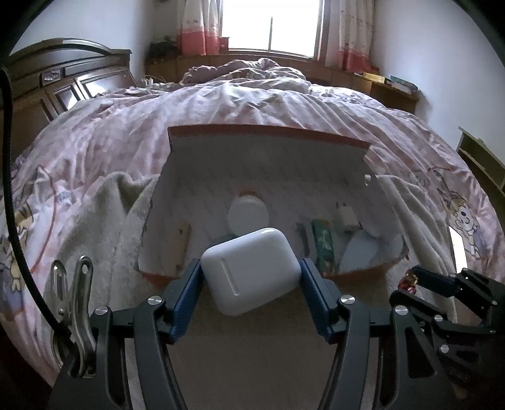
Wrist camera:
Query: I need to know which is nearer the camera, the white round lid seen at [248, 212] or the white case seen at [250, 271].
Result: the white case
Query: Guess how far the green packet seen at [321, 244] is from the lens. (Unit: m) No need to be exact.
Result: around 0.21 m
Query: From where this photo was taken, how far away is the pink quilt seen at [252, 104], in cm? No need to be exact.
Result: around 43 cm
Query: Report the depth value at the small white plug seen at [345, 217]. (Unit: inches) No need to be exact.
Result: around 9 in
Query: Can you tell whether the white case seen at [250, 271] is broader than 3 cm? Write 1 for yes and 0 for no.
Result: 1
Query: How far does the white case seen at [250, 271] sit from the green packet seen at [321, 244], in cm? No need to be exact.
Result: around 13 cm
